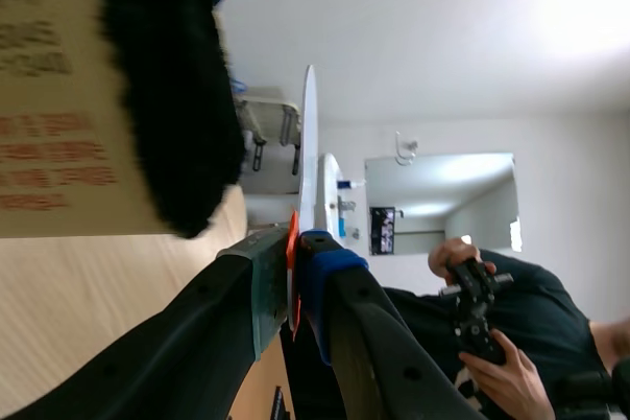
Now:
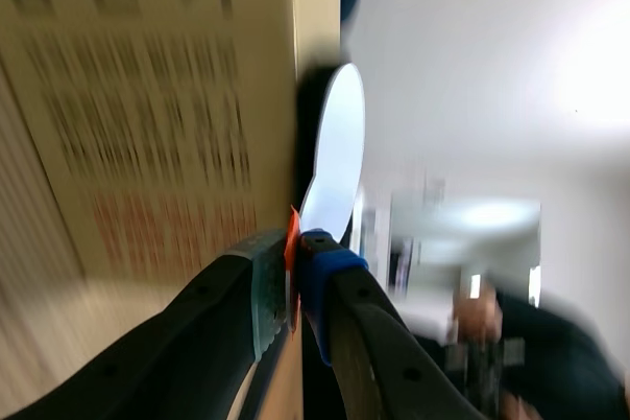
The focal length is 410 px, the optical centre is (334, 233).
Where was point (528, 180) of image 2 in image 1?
[497, 129]
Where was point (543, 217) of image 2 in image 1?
[517, 166]
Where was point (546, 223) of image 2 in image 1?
[519, 171]
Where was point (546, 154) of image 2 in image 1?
[511, 99]
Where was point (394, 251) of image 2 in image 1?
[375, 218]
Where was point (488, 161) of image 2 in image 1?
[456, 115]
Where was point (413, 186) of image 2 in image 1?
[385, 150]
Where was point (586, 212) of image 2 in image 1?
[558, 153]
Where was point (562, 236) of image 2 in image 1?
[537, 180]
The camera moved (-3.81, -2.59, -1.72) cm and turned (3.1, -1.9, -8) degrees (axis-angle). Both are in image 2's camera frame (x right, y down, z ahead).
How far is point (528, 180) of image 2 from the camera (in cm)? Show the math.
In image 1: (497, 129)
Lens distortion: small
With the camera's turn undone = (497, 129) rotated by (-3.1, 1.9, 8) degrees = (523, 176)
Shift in x = 523 − 528 = -5 px, too small to triangulate
Depth by eye ≈ 249.3 cm
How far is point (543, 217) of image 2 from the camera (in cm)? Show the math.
In image 1: (517, 166)
Lens distortion: small
With the camera's turn undone = (517, 166) rotated by (-3.1, 1.9, 8) degrees = (539, 215)
Shift in x = 539 − 543 = -4 px, too small to triangulate
Depth by eye ≈ 242.7 cm
